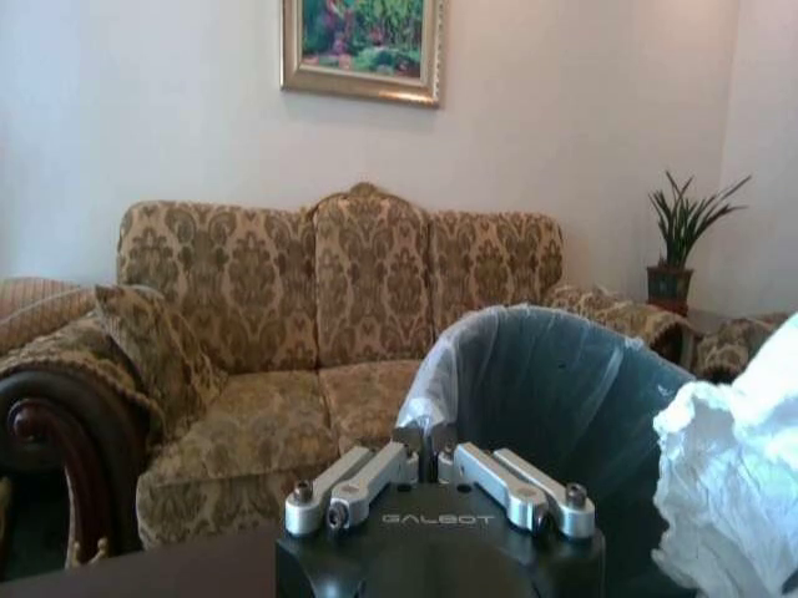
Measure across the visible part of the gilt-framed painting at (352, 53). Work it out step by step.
Real size ≈ 79.4 cm
Edge pixels: (283, 53), (442, 53)
Size in pixels = 442 - 283 = 159 px
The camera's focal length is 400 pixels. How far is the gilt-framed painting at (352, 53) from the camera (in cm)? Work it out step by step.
Depth = focal length * real size / size in pixels = 400 * 79.4 / 159 = 199.7 cm
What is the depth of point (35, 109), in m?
1.627
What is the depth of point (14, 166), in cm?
162.5
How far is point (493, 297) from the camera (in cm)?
197.3
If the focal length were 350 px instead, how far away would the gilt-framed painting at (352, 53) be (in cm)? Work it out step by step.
Depth = focal length * real size / size in pixels = 350 * 79.4 / 159 = 174.8 cm
